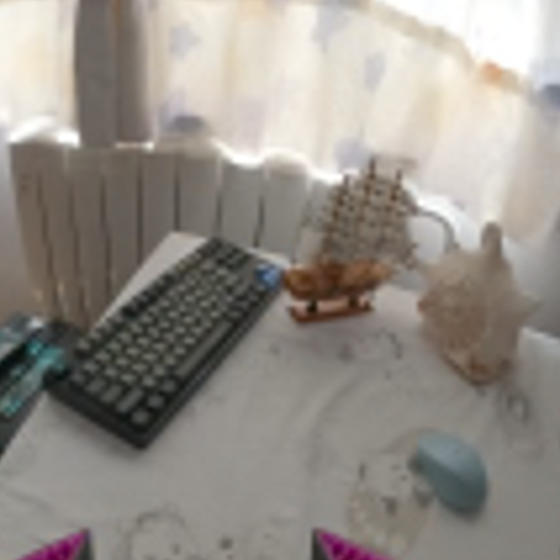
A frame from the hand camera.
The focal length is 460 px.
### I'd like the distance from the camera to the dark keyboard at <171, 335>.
49.8 cm

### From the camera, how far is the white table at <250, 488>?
39.5 cm

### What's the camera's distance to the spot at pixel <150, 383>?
43.7 cm

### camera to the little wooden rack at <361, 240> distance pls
58.5 cm

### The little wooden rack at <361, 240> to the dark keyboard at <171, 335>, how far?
26.5 cm

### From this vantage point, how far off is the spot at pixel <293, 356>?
56.2 cm

